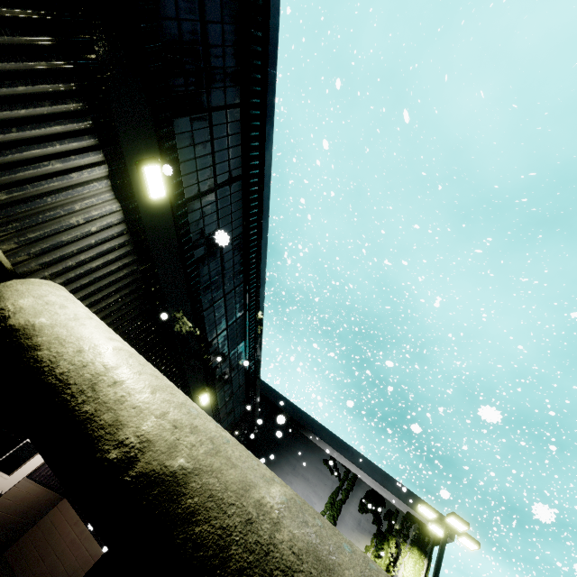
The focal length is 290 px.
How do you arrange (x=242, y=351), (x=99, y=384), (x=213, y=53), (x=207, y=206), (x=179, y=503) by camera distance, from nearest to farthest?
1. (x=179, y=503)
2. (x=99, y=384)
3. (x=213, y=53)
4. (x=207, y=206)
5. (x=242, y=351)

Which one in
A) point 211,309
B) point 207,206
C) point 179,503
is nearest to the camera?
point 179,503

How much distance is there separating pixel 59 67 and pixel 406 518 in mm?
19351

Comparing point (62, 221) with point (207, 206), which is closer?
point (62, 221)

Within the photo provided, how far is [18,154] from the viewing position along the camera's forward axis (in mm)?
2682

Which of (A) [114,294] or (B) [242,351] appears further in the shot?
(B) [242,351]

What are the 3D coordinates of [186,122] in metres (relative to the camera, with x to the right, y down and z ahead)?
(-1.44, -2.34, 4.05)

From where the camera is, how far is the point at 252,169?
544 cm

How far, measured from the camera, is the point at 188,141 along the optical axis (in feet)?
13.9

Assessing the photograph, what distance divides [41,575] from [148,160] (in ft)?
34.6

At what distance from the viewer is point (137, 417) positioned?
2.21 m

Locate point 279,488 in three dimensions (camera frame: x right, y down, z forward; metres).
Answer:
(-0.06, 1.48, 2.13)

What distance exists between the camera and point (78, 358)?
99.2 inches

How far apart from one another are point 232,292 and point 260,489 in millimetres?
5404

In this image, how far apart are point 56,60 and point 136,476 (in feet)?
11.6

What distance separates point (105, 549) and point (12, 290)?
4.71 meters

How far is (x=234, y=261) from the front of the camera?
21.7 ft

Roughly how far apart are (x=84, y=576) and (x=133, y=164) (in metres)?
10.2

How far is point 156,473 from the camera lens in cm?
196

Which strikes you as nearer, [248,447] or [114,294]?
[114,294]

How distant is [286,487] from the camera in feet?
7.29

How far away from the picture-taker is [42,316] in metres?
2.80

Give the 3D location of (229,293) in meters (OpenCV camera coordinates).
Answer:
(-1.44, 0.12, 7.05)
